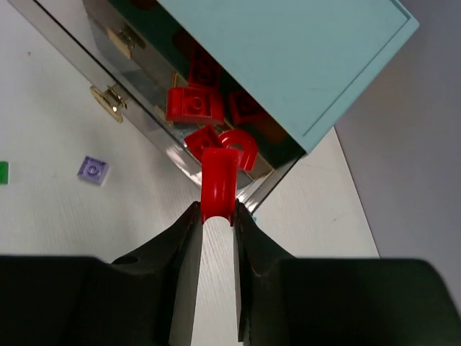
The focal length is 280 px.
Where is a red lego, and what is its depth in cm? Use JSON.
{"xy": [189, 104], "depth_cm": 29.5}
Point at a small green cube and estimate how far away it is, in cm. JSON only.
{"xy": [3, 165], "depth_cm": 39.1}
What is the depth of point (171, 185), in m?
0.453
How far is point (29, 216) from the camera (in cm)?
39.2
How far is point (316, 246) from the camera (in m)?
0.499
